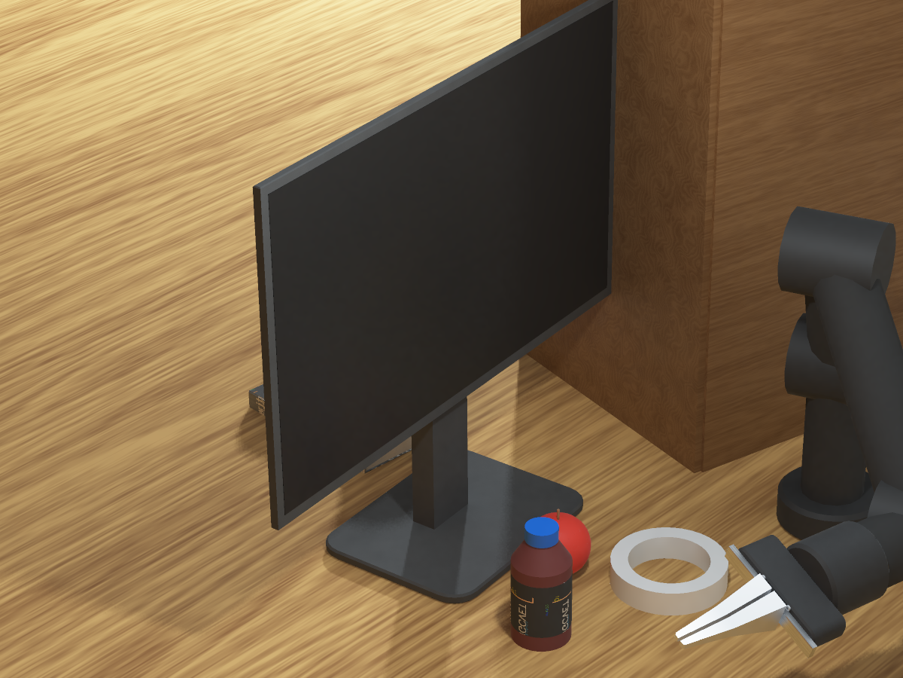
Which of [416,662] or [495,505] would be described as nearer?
[416,662]

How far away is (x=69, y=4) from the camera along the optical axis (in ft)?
11.843

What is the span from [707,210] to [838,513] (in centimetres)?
30.9

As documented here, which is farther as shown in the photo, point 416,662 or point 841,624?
point 416,662

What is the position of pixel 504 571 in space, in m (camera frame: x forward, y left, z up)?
(2.334, -0.049, -0.216)

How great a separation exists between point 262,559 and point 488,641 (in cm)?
25.0

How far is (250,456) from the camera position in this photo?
99.46 inches

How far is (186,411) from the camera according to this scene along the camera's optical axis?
2604 millimetres

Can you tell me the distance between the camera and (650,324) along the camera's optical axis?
2480mm

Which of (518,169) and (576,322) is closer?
(518,169)

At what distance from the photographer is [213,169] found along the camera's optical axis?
10.231 feet

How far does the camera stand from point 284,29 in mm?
3515

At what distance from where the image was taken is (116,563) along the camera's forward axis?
2361 millimetres

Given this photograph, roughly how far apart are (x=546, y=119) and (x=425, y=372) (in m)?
0.263

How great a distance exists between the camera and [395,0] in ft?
11.838

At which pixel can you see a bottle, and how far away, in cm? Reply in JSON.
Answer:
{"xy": [541, 588], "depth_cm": 219.9}

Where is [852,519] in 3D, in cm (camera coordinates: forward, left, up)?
(235.5, -37.6, -16.9)

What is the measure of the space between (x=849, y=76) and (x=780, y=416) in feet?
1.177
